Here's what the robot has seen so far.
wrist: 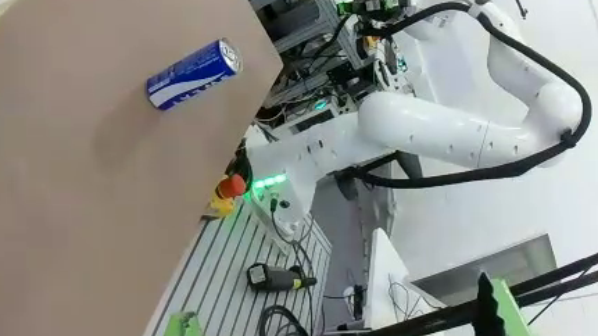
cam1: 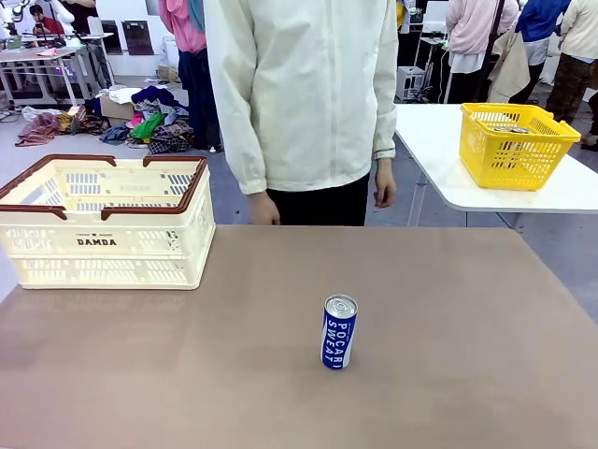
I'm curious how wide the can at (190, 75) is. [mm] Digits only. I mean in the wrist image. 51
